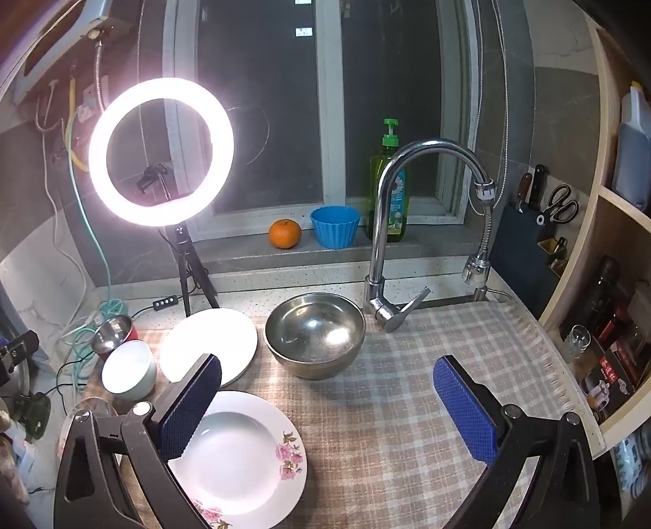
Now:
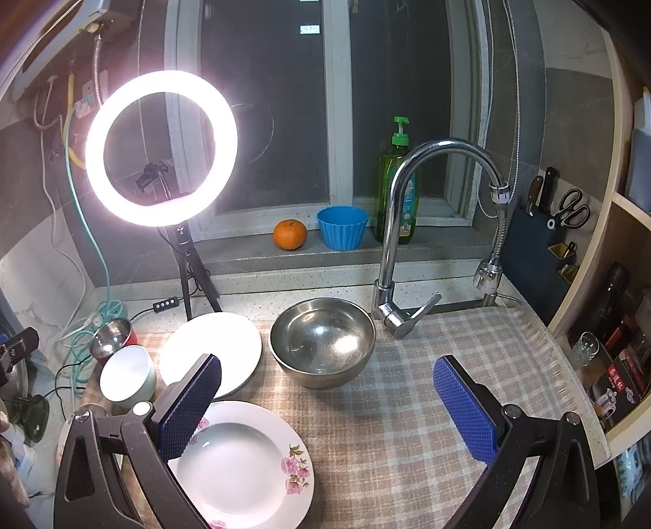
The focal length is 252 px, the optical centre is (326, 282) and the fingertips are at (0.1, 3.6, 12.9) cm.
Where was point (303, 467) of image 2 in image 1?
[297, 453]
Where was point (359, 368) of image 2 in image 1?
[350, 358]
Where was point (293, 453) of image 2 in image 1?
[286, 440]
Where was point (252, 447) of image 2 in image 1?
[248, 435]
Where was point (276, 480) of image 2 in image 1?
[271, 466]
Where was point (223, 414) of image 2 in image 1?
[221, 404]
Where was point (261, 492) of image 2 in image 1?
[256, 478]
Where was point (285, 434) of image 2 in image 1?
[279, 422]
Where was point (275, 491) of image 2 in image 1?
[270, 477]
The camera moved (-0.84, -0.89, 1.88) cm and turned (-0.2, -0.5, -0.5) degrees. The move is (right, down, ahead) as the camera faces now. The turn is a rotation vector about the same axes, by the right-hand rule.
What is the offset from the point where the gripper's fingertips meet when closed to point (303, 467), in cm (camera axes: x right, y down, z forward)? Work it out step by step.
Same point in image 1: (297, 453)
Lens distortion: too large to triangulate
Depth ≈ 22.5 cm
Right of the camera ≈ -2.5 cm
Down from the camera ≈ 20.8 cm
From the fingertips = (right, down, depth) - fingertips = (-2.5, 20.8, 22.5) - (0.1, 3.6, 12.9) = (-2.6, 17.2, 9.6) cm
Would closing now pinch that exact spot? no
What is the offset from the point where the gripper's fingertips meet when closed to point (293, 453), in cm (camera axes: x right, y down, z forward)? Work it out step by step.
Same point in image 1: (286, 440)
Lens distortion: too large to triangulate
Depth ≈ 24.0 cm
Right of the camera ≈ -3.9 cm
Down from the camera ≈ 19.8 cm
From the fingertips = (right, down, depth) - fingertips = (-3.9, 19.8, 24.0) - (0.1, 3.6, 12.9) = (-4.0, 16.2, 11.1) cm
Would closing now pinch that exact spot? no
